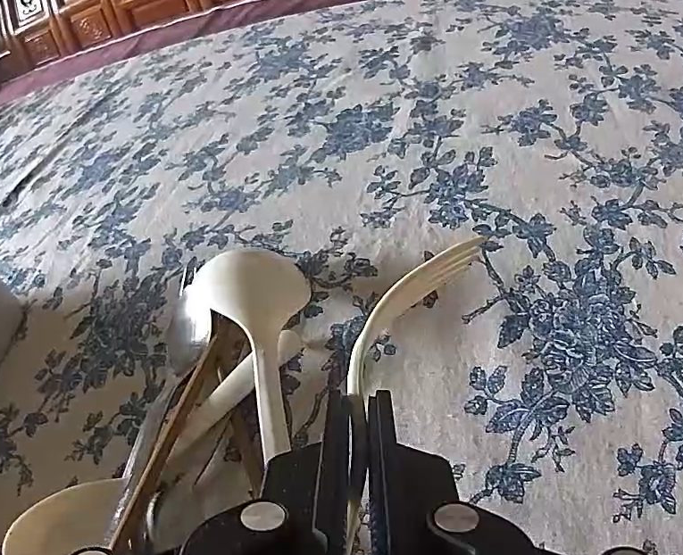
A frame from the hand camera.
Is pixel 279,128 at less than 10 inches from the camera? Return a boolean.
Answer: False
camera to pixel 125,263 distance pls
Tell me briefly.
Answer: I'd estimate 12.6 inches.
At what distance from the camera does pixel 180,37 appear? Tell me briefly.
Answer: The camera is 41.6 inches from pixel 180,37.
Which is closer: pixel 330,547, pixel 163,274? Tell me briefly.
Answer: Pixel 330,547 is closer.
